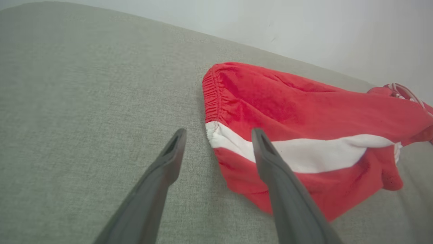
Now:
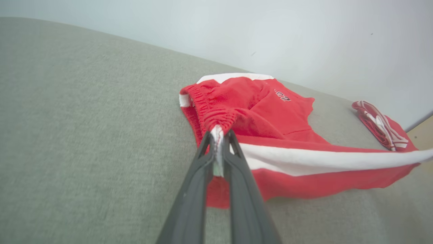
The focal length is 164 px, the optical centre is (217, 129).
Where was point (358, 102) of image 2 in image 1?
[389, 85]
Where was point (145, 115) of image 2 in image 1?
[172, 79]
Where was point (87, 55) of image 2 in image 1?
[118, 29]
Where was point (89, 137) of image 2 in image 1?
[123, 93]
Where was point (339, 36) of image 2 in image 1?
[369, 17]
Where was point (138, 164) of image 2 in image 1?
[166, 118]
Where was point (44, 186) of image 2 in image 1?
[83, 128]
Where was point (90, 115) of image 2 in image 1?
[122, 75]
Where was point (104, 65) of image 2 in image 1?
[133, 37]
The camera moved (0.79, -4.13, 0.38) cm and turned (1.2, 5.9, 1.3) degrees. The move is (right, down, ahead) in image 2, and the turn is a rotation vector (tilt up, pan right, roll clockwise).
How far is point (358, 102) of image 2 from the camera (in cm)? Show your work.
Same point in image 1: (389, 85)
Lens distortion: too large to triangulate
Estimated depth ≈ 45.0 cm
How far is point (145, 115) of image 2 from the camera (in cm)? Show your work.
Same point in image 1: (172, 79)
Lens distortion: small
Corrected for the turn = (172, 79) rotated by (-1.2, -5.9, -1.3) degrees = (152, 82)
Disparity in y = 82 - 115 = -33 px
Pixels from centre = 82 - 129 = -47 px
Depth = (focal length * move down - pixels from centre * move ahead) / disparity = (164 * (-4.13) - (-47) * 0.38) / (-33) = (-677.32 - (-17.86)) / (-33) = -659.46 / (-33) = 20.0 cm
